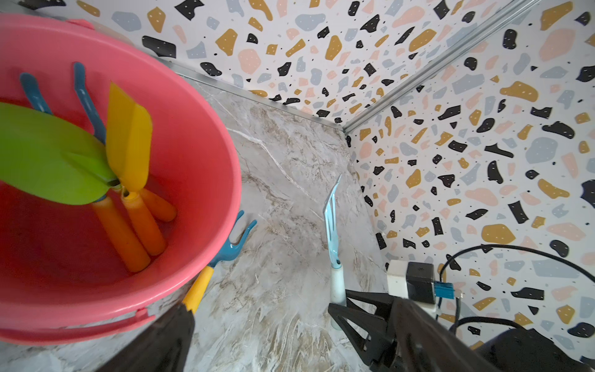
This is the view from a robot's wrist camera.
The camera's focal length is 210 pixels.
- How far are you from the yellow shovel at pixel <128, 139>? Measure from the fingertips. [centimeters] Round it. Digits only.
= 19
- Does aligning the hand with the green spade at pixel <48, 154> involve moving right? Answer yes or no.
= no
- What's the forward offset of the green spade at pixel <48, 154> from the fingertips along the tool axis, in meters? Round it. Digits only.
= 0.10
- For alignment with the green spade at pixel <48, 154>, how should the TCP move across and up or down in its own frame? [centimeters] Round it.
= left: 20; up: 4
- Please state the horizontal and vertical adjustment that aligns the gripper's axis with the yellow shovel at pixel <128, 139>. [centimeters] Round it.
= left: 14; up: 5
